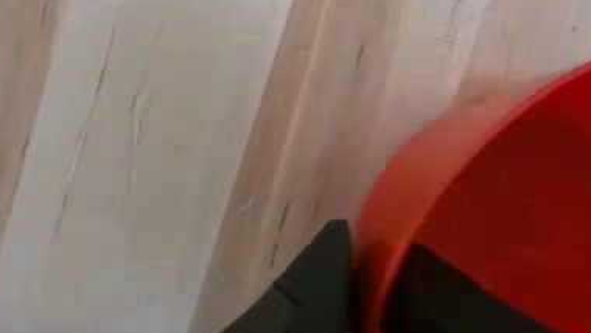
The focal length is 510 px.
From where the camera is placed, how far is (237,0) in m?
0.117

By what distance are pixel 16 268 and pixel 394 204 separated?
0.084m

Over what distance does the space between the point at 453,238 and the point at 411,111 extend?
0.117ft

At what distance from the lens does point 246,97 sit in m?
0.122

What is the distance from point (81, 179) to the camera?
114 mm

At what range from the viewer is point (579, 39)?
0.148m

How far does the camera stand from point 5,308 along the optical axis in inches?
4.50

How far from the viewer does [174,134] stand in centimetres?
11.9

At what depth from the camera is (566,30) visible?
0.480ft

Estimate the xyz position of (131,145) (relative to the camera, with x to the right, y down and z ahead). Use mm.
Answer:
(-37, -5, 116)

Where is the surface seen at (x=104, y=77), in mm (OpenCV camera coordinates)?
(-42, -20, 112)

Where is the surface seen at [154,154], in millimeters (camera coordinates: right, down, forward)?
(-33, -3, 118)

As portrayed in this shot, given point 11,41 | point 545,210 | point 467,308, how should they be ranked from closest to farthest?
point 467,308, point 11,41, point 545,210

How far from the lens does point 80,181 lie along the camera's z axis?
114 mm

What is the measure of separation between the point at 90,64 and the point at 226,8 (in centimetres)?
3.3

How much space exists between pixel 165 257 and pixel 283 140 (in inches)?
1.59

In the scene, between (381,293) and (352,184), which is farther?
(352,184)

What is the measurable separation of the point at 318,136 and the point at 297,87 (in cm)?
1.3

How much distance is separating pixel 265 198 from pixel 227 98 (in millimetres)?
26

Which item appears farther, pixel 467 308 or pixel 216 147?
pixel 216 147

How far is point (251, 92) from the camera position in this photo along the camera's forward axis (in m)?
0.122

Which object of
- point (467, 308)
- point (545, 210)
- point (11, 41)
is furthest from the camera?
point (545, 210)

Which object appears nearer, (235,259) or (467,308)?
(467,308)
